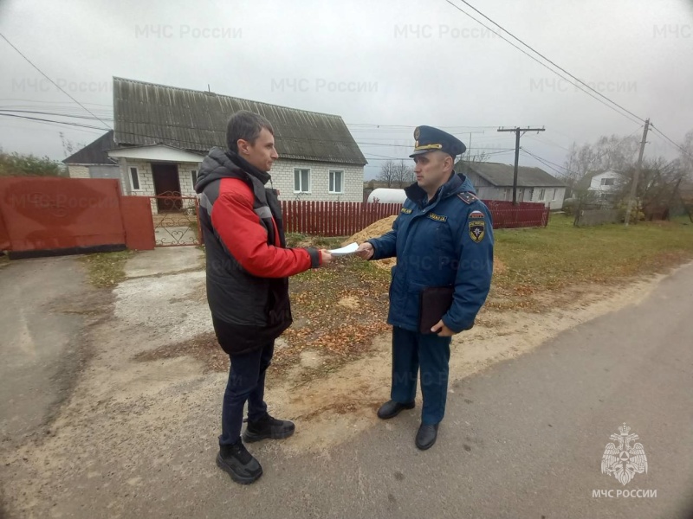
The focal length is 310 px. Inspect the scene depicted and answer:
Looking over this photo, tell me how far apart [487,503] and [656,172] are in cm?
3092

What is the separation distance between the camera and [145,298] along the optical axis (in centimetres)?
484

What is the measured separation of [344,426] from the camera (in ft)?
7.78

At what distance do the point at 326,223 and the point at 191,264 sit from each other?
5211 millimetres

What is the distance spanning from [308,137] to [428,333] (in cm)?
1753

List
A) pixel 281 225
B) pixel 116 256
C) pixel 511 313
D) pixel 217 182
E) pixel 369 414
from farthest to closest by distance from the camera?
pixel 116 256 > pixel 511 313 > pixel 369 414 > pixel 281 225 > pixel 217 182

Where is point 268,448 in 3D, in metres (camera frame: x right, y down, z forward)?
(-0.54, 1.30, 2.15)

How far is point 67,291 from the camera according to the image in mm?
5031

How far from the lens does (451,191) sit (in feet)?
6.51

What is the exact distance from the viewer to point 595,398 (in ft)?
9.22

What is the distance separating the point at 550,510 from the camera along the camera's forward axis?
5.87 feet

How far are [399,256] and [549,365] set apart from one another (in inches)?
94.2

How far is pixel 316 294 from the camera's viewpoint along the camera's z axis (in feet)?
16.8

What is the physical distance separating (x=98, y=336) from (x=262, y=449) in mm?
2823

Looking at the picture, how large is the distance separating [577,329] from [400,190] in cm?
2000

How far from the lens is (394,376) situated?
250 cm

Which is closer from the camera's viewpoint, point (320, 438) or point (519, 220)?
point (320, 438)

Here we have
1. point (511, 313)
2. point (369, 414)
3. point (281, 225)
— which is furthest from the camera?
point (511, 313)

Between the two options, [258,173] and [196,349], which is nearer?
[258,173]

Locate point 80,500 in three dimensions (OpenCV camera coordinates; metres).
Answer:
(-1.49, 1.35, 1.75)

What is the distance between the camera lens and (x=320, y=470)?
1.99m

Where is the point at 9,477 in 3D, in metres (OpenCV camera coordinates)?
(-2.03, 1.31, 1.88)

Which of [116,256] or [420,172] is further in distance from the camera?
[116,256]
